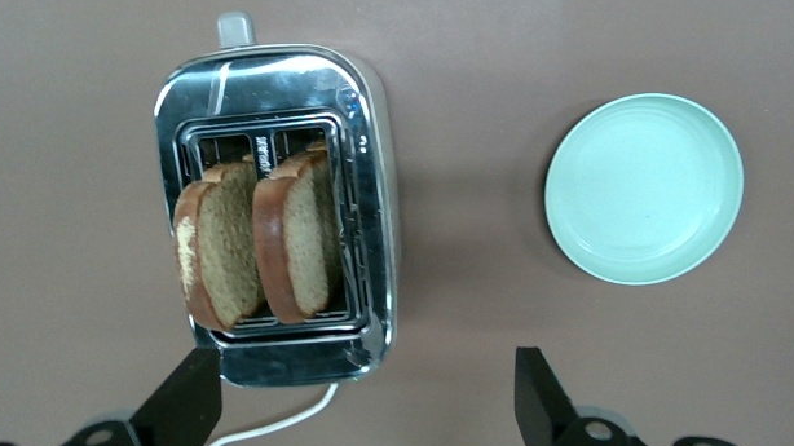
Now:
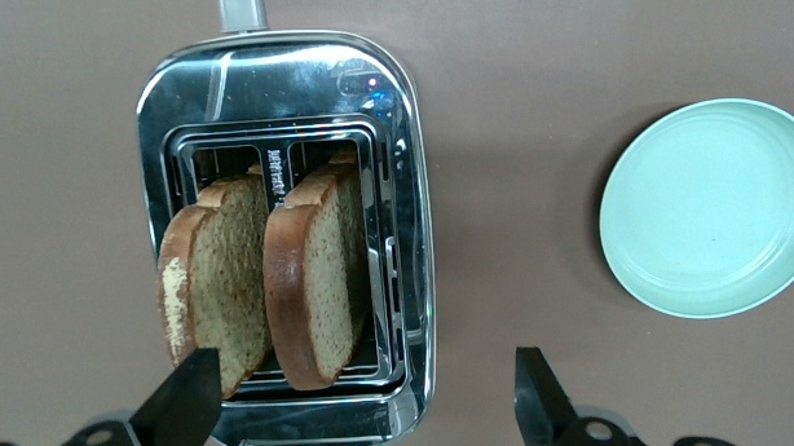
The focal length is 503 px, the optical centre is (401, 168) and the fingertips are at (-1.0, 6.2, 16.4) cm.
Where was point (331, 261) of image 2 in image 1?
[307, 223]
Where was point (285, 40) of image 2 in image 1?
[267, 52]
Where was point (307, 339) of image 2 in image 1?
[287, 278]
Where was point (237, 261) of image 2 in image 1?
[233, 226]
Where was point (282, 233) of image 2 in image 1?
[266, 195]
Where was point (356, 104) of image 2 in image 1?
[323, 99]
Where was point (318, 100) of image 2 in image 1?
[294, 97]
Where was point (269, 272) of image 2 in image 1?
[256, 225]
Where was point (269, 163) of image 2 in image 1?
[257, 147]
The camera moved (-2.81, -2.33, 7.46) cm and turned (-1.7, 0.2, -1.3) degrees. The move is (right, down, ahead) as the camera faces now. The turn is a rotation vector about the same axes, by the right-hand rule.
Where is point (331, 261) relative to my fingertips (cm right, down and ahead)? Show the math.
Same point in image 1: (307, 223)
Lens distortion: small
Corrected for the turn = (307, 223) rotated by (1.7, -0.2, 1.3) degrees = (304, 206)
Shift in y = 206 - 261 = -55 px
Pixels from centre = 206 - 168 = 38 px
Depth = (focal length * move down - pixels from centre * move ahead) / shift = (503 * (-2.33) - 38 * 7.46) / (-55) = (-1171.99 - 283.48) / (-55) = -1455.47 / (-55) = 26.5 cm
Right of the camera = (x - centre x) * depth / focal length = (331 - 401) * 26.5 / 503 = -3.7 cm
Down from the camera = (y - centre y) * depth / focal length = (261 - 168) * 26.5 / 503 = 4.9 cm
From the fingertips = (right, down, depth) - fingertips = (-3.7, 4.9, 26.5) - (-1.0, 6.2, 16.4) = (-2.7, -1.3, 10.1) cm
Between the fingers? no
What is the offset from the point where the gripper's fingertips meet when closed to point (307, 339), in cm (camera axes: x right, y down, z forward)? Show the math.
Same point in image 1: (287, 278)
Lens distortion: small
Corrected for the turn = (287, 278) rotated by (1.7, -0.2, 1.3) degrees = (284, 260)
Shift in y = 260 - 339 = -79 px
Pixels from centre = 260 - 168 = 92 px
Depth = (focal length * move down - pixels from centre * move ahead) / shift = (503 * (-2.33) - 92 * 7.46) / (-79) = (-1171.99 - 686.32) / (-79) = -1858.31 / (-79) = 23.5 cm
Right of the camera = (x - centre x) * depth / focal length = (307 - 401) * 23.5 / 503 = -4.4 cm
Down from the camera = (y - centre y) * depth / focal length = (339 - 168) * 23.5 / 503 = 8.0 cm
From the fingertips = (right, down, depth) - fingertips = (-4.4, 8.0, 23.5) - (-1.0, 6.2, 16.4) = (-3.4, 1.8, 7.1) cm
Between the fingers? no
